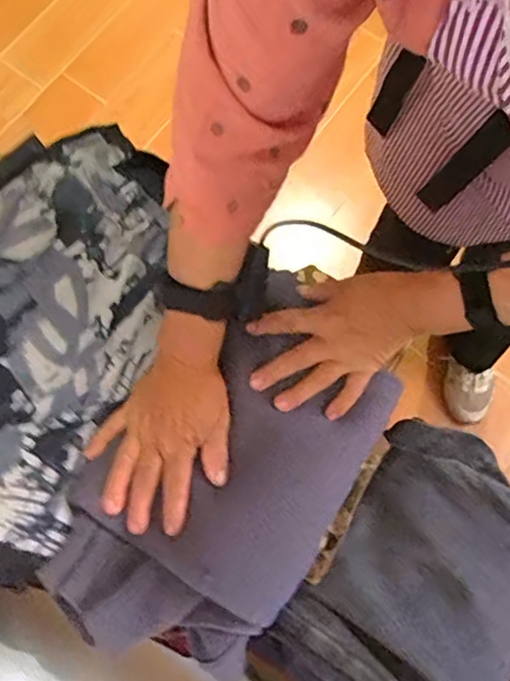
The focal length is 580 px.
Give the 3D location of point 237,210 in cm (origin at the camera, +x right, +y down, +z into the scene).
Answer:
(-1.4, -9.3, 41.3)

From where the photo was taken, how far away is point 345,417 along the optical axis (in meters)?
0.542

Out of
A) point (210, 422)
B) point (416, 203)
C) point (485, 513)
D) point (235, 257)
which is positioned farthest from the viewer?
point (416, 203)

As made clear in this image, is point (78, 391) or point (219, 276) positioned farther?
point (78, 391)

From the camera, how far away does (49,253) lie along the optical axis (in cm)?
49.4

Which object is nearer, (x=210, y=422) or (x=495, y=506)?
(x=210, y=422)

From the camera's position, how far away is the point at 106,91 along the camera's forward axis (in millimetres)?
1345

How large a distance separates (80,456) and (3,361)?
116mm

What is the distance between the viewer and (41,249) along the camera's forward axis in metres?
0.490

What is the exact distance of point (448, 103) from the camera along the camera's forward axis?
0.549m

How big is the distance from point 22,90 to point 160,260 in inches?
46.19

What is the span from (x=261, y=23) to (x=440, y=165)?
37.6 centimetres

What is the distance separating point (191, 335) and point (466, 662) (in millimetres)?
366

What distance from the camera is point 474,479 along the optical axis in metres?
0.576

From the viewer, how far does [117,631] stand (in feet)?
1.522

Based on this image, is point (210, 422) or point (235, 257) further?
point (210, 422)

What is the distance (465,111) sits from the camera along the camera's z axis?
0.536 meters

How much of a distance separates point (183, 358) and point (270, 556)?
7.45 inches

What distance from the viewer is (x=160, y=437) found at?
502mm

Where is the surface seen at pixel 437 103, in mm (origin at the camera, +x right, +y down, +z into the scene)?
(173, -225, 565)

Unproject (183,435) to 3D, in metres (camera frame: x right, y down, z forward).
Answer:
(-0.063, 0.083, 0.497)

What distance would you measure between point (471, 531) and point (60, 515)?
381mm

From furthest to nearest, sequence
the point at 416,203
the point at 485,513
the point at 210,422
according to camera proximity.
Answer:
the point at 416,203, the point at 485,513, the point at 210,422
